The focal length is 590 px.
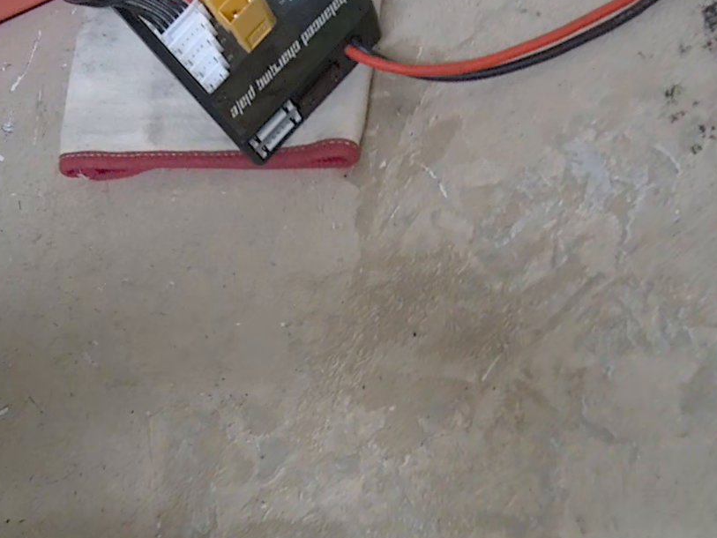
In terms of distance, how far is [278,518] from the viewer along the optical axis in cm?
19.7

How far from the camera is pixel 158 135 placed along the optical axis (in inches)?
9.86

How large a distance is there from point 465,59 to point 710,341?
0.12 meters

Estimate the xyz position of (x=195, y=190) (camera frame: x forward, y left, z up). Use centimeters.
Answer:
(25.1, 6.5, 2.8)

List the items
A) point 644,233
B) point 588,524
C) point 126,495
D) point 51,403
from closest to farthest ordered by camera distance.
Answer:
point 588,524
point 644,233
point 126,495
point 51,403

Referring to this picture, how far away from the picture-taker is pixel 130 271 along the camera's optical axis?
0.25 meters

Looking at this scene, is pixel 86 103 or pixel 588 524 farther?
pixel 86 103

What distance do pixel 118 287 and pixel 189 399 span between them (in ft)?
0.19

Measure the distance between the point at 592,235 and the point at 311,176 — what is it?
0.343 ft

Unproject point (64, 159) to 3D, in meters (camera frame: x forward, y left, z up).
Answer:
(0.258, 0.119, 0.040)

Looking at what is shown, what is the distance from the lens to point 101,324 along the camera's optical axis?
0.24m

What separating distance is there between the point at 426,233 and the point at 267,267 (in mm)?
61

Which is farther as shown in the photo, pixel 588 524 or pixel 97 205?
pixel 97 205

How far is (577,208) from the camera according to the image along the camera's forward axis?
0.657 ft

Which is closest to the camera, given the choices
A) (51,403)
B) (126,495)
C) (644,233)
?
(644,233)

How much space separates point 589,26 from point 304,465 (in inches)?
6.83

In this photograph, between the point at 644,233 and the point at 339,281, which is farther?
the point at 339,281

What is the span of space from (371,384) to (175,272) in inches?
3.65

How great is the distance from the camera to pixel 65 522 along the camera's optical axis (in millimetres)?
221

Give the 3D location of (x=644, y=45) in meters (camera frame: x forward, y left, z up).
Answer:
(0.212, -0.099, 0.071)

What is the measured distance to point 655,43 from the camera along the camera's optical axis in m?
0.21

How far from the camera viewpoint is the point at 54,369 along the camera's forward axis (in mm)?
245

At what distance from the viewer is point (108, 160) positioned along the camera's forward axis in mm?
253
